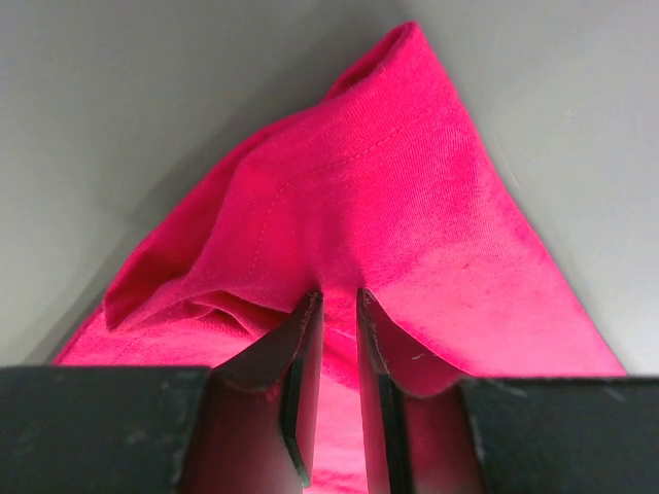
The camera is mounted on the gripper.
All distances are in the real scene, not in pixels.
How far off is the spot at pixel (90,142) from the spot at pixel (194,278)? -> ~1.7 inches
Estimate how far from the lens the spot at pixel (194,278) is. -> 4.4 inches or so.
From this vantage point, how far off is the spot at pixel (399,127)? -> Close to 4.1 inches.
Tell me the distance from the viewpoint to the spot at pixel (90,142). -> Around 3.8 inches.
